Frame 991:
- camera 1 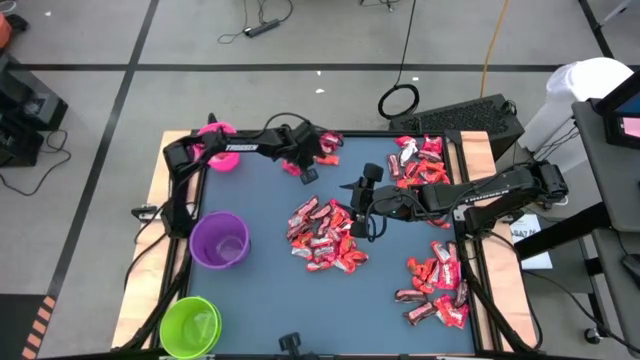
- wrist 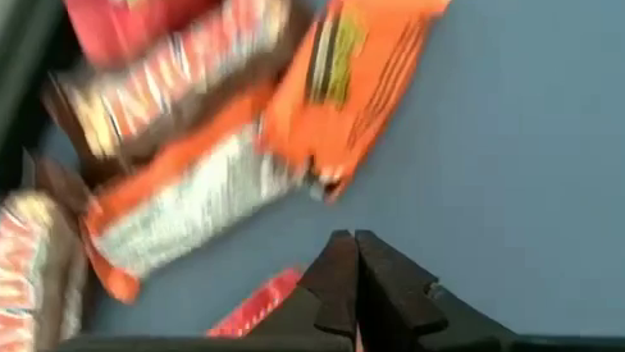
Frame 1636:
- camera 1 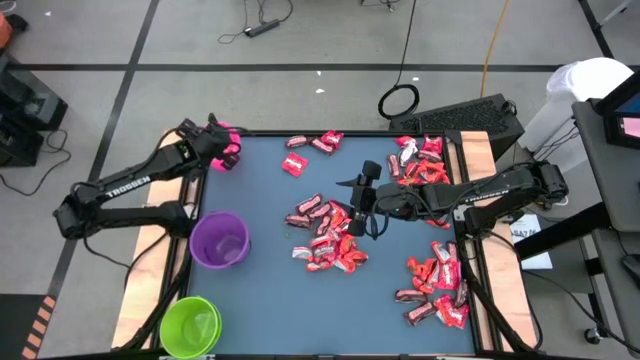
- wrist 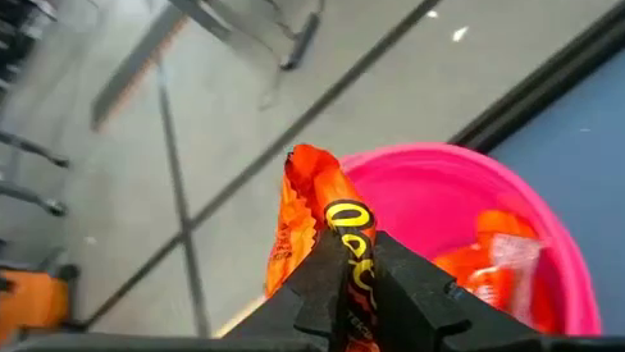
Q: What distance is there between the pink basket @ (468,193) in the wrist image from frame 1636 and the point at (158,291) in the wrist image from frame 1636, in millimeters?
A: 1980 mm
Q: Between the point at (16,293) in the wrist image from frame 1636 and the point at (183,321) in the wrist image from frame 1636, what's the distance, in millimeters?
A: 1181 mm
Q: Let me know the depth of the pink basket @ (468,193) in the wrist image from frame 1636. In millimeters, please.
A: 216 mm
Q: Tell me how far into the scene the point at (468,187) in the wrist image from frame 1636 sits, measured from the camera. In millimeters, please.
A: 210 mm
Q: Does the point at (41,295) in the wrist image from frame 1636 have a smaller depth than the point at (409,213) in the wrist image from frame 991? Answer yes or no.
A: no
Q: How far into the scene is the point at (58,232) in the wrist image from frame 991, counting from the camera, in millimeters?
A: 127 mm
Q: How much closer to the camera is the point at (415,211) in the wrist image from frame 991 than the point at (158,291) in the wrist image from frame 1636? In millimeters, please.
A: 1811 mm
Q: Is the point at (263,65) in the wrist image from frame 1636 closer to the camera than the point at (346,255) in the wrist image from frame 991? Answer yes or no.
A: no
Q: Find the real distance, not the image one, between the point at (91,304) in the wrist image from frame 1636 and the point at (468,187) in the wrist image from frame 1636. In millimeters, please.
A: 2561 mm
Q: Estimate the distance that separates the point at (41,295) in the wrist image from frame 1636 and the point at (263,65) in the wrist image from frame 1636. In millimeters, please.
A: 1791 mm
